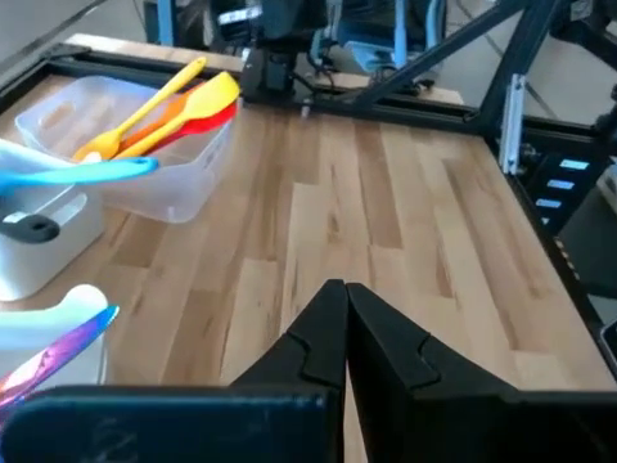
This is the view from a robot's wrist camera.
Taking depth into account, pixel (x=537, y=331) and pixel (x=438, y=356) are 16.3 inches apart.
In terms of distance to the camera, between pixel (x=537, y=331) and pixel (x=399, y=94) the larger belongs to pixel (x=399, y=94).
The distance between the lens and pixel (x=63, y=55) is 26.8 inches.
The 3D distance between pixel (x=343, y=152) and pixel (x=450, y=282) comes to 10.2 inches.
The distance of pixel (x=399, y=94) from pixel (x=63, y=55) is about 22.5 inches.
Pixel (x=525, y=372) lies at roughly 14.9 inches from the camera.
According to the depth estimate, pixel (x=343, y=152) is 24.2 inches from the camera.
